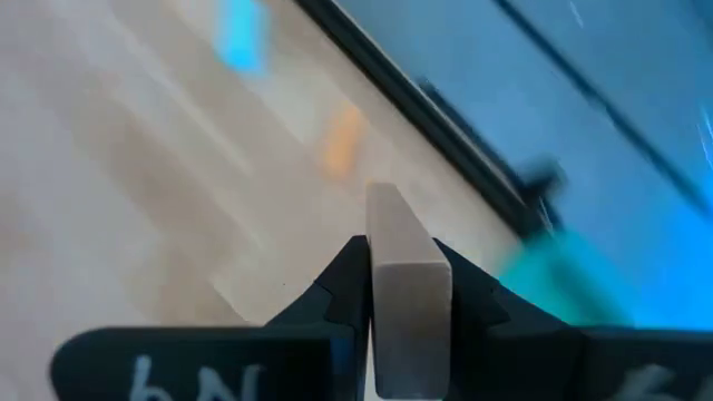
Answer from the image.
Input: What depth would a depth sensor at the camera report for pixel (238, 236)?
(A) 6.1 in
(B) 12.4 in
(C) 3.0 in
Output: (B) 12.4 in
Input: What depth would a depth sensor at the camera report for pixel (228, 203)?
(A) 4.4 in
(B) 12.5 in
(C) 7.4 in
Output: (B) 12.5 in
Input: What depth would a depth sensor at the camera report for pixel (417, 261)?
(A) 1.6 in
(B) 2.8 in
Output: (B) 2.8 in
Input: What depth would a depth sensor at the camera report for pixel (548, 300)?
(A) 12.7 in
(B) 2.9 in
(C) 6.0 in
(D) 1.4 in
Output: (A) 12.7 in
Input: What depth would a depth sensor at the camera report for pixel (99, 130)?
(A) 19.8 in
(B) 12.0 in
(C) 7.3 in
Output: (B) 12.0 in
Input: What depth would a depth sensor at the camera report for pixel (361, 290)?
(A) 2.9 in
(B) 1.5 in
Output: (A) 2.9 in
